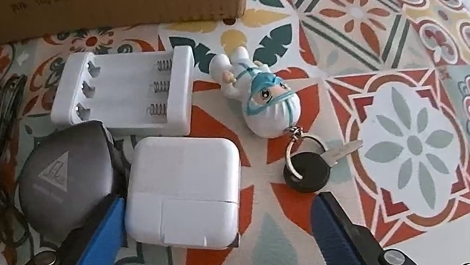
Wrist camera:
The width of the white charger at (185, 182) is 4.4 centimeters.
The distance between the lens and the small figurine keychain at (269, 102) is 13.0 centimeters.
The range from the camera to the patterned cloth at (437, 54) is 17.3 centimeters.
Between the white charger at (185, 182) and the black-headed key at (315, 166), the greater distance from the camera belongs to the black-headed key.
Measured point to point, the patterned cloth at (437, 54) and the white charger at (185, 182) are 19.5 centimeters apart.
